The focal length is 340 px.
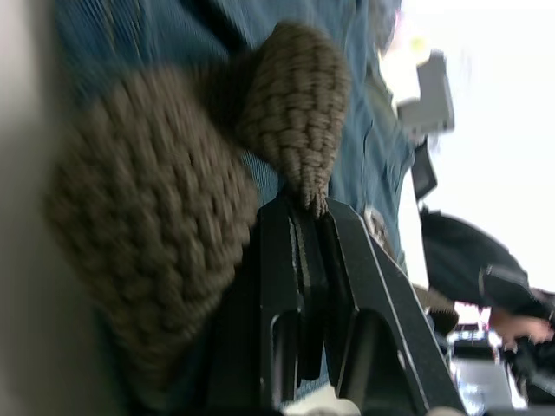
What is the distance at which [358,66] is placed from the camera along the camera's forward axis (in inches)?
13.35

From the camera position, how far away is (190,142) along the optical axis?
2.35 inches

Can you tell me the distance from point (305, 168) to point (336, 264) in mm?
20

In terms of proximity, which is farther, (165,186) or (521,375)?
(521,375)

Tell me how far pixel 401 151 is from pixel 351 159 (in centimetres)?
22.5

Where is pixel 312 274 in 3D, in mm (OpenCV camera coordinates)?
(6, 12, 61)

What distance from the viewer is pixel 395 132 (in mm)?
461

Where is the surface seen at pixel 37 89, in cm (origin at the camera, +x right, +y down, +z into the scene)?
(-5.4, -2.6, 7.7)

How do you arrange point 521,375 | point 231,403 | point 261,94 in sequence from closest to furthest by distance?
point 231,403
point 261,94
point 521,375

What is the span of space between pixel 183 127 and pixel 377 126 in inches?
14.29

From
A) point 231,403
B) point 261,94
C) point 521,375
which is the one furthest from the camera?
point 521,375

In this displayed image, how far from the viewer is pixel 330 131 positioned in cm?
7.4

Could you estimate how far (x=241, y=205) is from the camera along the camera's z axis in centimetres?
6.3

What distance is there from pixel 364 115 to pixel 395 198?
139 mm

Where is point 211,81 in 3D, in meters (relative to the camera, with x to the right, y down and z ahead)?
(-0.016, -0.030, 0.083)

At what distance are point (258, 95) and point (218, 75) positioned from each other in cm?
1.7

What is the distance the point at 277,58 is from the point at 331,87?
0.014 meters

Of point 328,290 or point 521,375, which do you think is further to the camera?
point 521,375

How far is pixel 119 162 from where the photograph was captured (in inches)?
2.11

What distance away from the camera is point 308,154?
0.229 ft

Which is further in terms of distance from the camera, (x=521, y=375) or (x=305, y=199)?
(x=521, y=375)

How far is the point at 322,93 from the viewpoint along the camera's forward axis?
73 millimetres

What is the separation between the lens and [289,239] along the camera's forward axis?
6.5 cm
